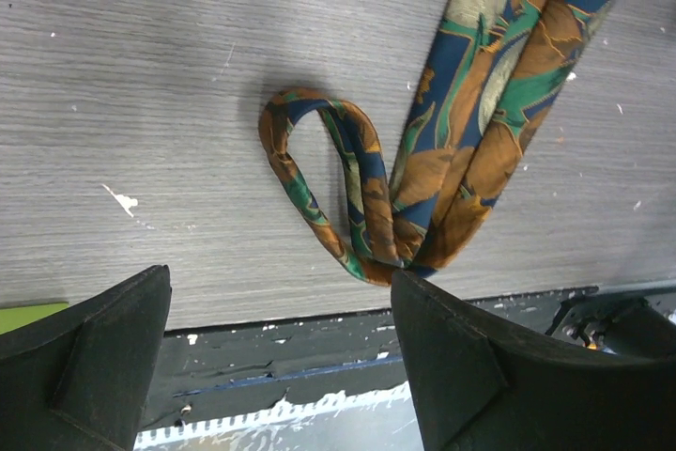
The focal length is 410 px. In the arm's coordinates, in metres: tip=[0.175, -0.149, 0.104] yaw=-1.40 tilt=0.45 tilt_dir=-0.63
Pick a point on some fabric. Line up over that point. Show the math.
Fabric: pixel (509, 44)
Spot straight below the gripper: (227, 175)
Error right in the picture ≈ 0.151 m
Error up in the picture ≈ 0.062 m
Picture right, in the arm's axes = (cos(yaw), sin(yaw)) = (cos(-1.40), sin(-1.40)) = (0.170, -0.985)
Picture up, in the arm's axes = (-sin(yaw), cos(yaw)) = (0.985, 0.170)
Move = error right × picture right + error up × picture up = 0.151 × (0.170, -0.985) + 0.062 × (0.985, 0.170) = (0.087, -0.138) m
Target = tip + move = (0.175, -0.149) + (0.087, -0.138) = (0.262, -0.287) m
Distance to move = √(0.087² + (-0.138)²) = 0.163 m
Lined up before the move (within 0.02 m)? 0.163 ≥ 0.02, so no
